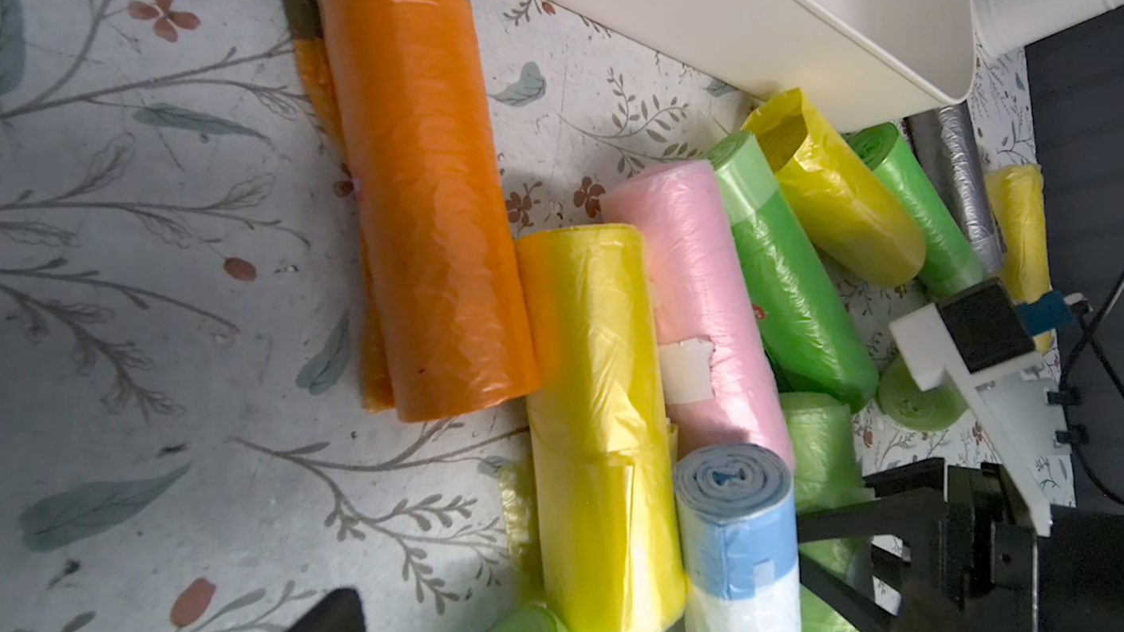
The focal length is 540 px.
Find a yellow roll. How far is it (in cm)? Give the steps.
Pixel: (611, 560)
Endpoints: (532, 444), (668, 429)
Size in the image = √((668 − 532)² + (444 − 429)²) = 137 px
Real size ≈ 4.6 cm
Depth = focal length × real size ÷ size in the image = 540 × 4.6 ÷ 137 = 18.1 cm
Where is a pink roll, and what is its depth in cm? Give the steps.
Pixel: (718, 377)
Endpoints: (651, 167), (730, 442)
Size in the image = √((730 − 651)² + (442 − 167)²) = 286 px
Real size ≈ 10.4 cm
Depth = focal length × real size ÷ size in the image = 540 × 10.4 ÷ 286 = 19.6 cm
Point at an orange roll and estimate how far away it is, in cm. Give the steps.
Pixel: (398, 21)
Endpoints: (344, 153), (490, 126)
Size in the image = √((490 − 344)² + (153 − 126)²) = 148 px
Real size ≈ 4.2 cm
Depth = focal length × real size ÷ size in the image = 540 × 4.2 ÷ 148 = 15.3 cm
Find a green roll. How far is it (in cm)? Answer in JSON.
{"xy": [813, 347], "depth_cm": 26.4}
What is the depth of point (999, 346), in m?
0.206
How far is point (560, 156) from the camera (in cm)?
22.6
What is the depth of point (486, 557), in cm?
19.1
